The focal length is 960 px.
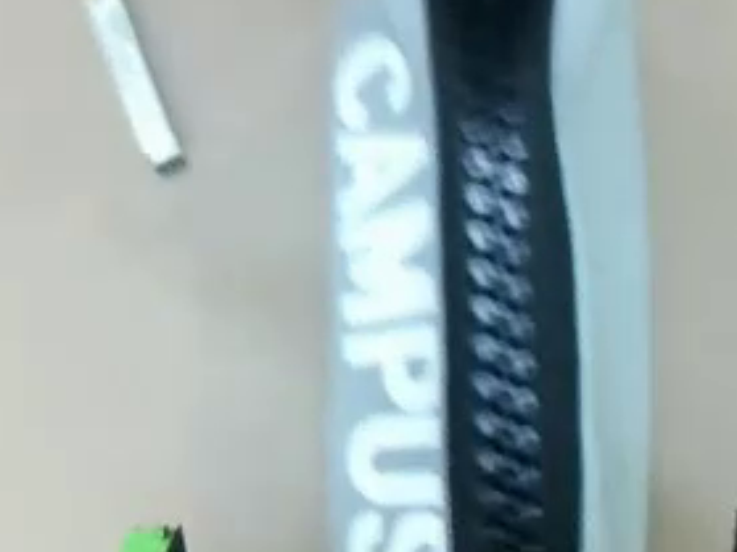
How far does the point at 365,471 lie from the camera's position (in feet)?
0.829

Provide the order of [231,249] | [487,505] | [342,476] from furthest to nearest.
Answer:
[231,249] → [342,476] → [487,505]

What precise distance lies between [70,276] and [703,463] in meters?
0.202

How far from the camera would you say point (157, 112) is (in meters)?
0.296

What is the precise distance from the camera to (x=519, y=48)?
20.3 cm

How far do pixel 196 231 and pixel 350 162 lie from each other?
5.6 centimetres

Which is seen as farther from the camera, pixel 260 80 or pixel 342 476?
pixel 260 80

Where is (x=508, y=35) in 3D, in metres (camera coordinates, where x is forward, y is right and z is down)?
(0.205, 0.030, -0.053)

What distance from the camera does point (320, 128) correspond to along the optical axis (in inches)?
11.69

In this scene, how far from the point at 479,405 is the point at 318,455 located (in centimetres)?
9.7

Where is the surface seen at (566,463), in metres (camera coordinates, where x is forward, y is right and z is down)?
(0.191, 0.040, 0.038)

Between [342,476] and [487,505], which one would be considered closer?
[487,505]

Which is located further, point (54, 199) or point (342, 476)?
point (54, 199)

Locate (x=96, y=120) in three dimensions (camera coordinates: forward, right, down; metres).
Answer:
(0.302, -0.088, -0.051)

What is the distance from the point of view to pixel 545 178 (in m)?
0.197

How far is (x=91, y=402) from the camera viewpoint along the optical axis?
28.6 centimetres

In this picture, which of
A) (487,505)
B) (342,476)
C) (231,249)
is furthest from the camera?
(231,249)

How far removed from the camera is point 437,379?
24.5 cm

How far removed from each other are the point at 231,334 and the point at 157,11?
0.365 feet

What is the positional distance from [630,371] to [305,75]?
13.8 cm

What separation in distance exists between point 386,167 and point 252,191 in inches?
2.05

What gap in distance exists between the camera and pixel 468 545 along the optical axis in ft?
0.628

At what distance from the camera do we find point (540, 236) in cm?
19.5
